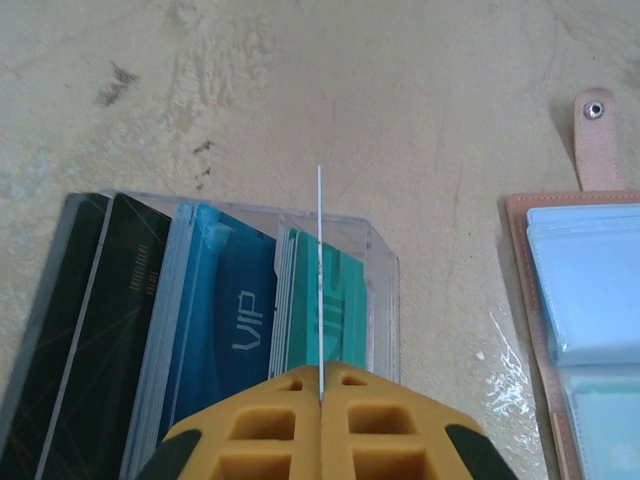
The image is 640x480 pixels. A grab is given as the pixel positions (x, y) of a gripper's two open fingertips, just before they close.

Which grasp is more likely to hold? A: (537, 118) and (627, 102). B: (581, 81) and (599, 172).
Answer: A

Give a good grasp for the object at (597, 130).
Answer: [[550, 126], [629, 120]]

